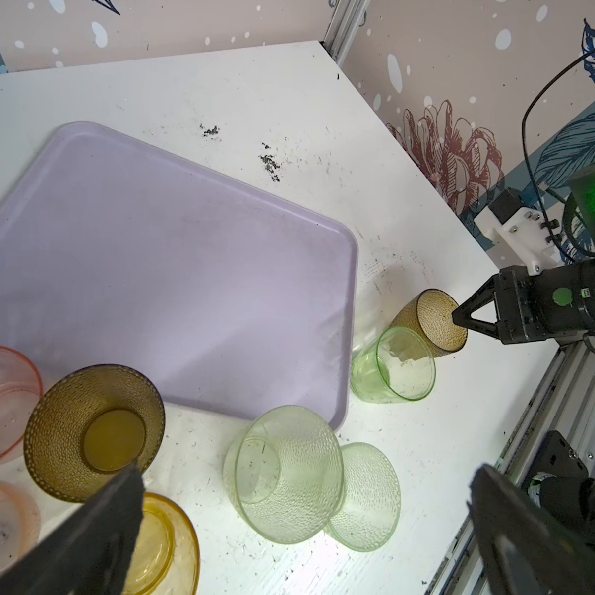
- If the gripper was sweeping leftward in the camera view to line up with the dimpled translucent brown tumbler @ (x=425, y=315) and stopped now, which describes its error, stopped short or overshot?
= overshot
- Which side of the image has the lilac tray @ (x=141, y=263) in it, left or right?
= left
